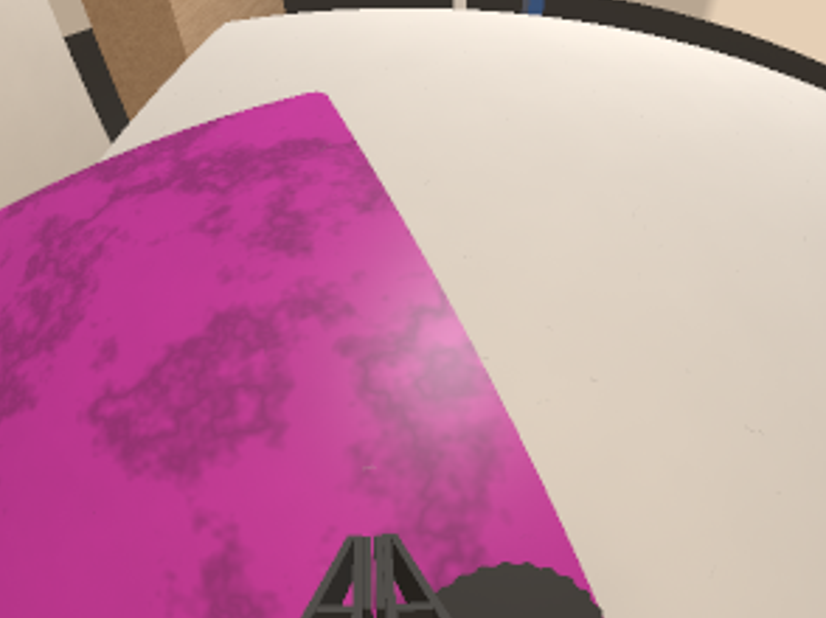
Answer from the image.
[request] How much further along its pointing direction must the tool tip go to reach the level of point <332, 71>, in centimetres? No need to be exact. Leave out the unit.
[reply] 30
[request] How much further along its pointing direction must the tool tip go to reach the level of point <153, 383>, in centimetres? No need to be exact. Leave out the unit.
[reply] 10
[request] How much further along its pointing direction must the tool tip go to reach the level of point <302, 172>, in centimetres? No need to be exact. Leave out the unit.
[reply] 20
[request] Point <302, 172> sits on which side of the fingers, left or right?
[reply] left
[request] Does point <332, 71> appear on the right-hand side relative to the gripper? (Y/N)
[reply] N
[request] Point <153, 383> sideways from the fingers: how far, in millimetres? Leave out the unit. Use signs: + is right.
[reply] -91
